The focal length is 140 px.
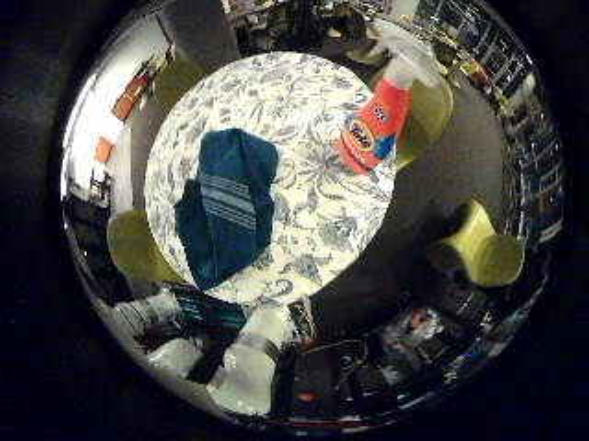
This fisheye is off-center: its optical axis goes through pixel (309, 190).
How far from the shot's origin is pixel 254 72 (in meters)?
0.431

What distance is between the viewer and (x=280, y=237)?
29.0cm

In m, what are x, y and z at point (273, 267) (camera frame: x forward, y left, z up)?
(0.273, 0.090, -0.185)

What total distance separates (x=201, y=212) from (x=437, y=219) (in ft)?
5.963

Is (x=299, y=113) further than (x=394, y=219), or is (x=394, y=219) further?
(x=394, y=219)

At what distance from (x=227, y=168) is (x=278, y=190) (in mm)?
124

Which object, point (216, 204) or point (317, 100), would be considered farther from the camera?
point (317, 100)

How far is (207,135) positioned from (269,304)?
1.449ft

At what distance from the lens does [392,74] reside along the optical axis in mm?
109

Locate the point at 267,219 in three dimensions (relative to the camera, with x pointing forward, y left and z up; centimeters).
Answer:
(28.0, 9.8, -7.4)

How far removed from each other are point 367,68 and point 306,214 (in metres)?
2.400

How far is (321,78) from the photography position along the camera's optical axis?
0.410m

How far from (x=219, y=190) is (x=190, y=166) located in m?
0.234

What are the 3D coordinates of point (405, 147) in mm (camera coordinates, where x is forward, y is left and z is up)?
(646, -496, 198)

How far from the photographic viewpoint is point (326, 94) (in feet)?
1.272

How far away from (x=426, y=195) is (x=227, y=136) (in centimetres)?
167.4

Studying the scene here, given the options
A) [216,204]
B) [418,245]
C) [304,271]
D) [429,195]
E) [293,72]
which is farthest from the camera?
[429,195]

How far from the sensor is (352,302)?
3.230 feet

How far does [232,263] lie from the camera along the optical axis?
0.665ft

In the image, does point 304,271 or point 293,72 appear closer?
point 304,271

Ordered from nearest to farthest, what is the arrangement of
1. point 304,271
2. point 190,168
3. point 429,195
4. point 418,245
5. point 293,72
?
point 304,271 → point 190,168 → point 293,72 → point 418,245 → point 429,195

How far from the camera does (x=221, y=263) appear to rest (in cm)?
18.8

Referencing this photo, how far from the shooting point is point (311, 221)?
299 millimetres
